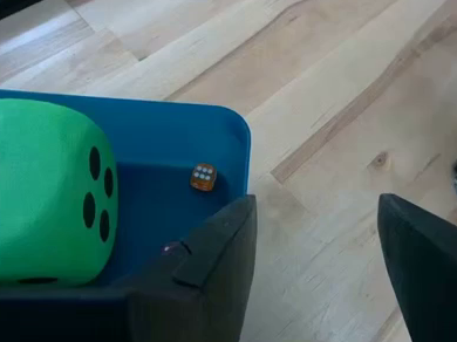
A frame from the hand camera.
1. how far sideways is the tiny orange-brown die at (205, 172) from the tool tip
I need it in m. Answer in a sentence.
I need to move sideways to line up with the tiny orange-brown die at (205, 172), and the move is 0.06 m to the left.
2. So if I just push forward from here, do I pass within 0.05 m of the big green die at (13, 180)?
nope
3. How far must the end effector move forward until its tips are level with the tiny orange-brown die at (205, 172) in m? Answer in a sentence.
Along the tool axis, the tiny orange-brown die at (205, 172) sits beyond the tool tip by 0.12 m.
4. how far forward must the claw go to be level with the big green die at (13, 180)
I need it in m. Answer in a sentence.
Moving straight along its axis, the tool tip reaches the level of the big green die at (13, 180) after 0.05 m.
